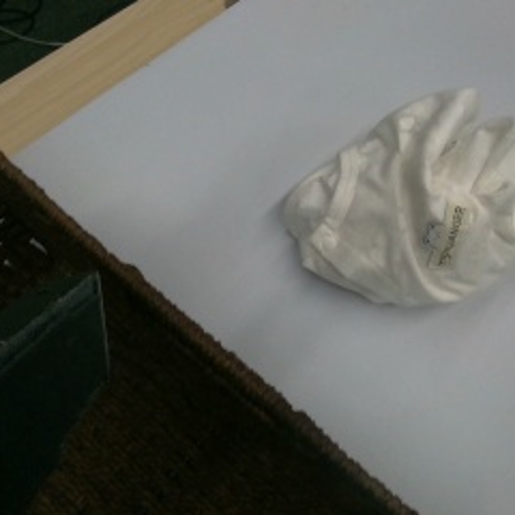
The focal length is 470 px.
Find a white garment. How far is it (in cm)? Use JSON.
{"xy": [423, 215], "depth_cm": 25.2}
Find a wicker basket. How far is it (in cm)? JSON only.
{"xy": [192, 443], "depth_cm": 26.2}
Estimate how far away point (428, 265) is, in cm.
26.4
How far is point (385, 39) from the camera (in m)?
0.441
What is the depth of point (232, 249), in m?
0.330
